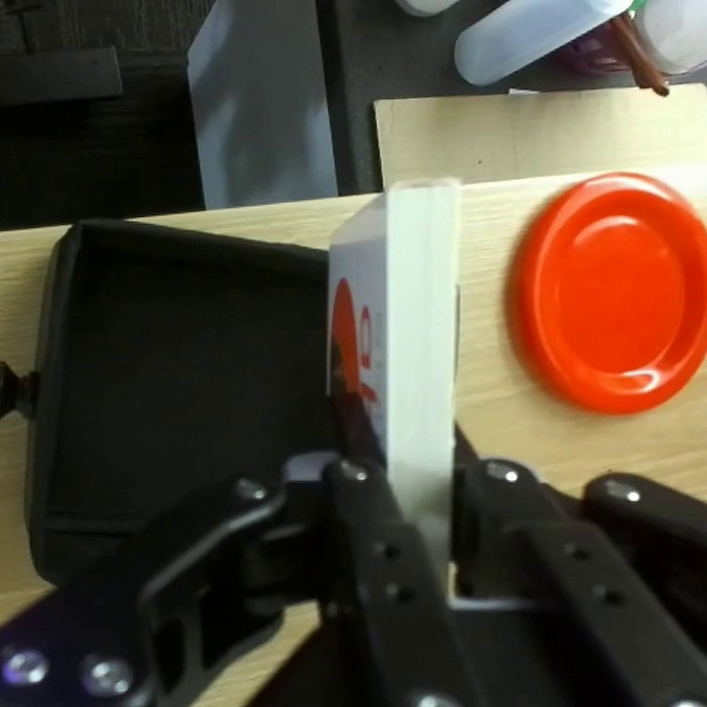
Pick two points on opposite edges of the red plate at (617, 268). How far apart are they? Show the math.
Real size ≈ 13.1 cm
Opposite edges: (617, 174), (617, 412)
Size in pixels = 412 - 174 = 238 px
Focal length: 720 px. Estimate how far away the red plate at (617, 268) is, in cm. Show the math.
Depth = focal length × real size / size in pixels = 720 × 13.1 / 238 = 39.6 cm
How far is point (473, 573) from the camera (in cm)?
12.8
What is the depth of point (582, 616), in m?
0.09
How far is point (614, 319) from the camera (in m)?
0.41
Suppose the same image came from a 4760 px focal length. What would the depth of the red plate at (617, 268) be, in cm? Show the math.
Depth = focal length × real size / size in pixels = 4760 × 13.1 / 238 = 262.0 cm
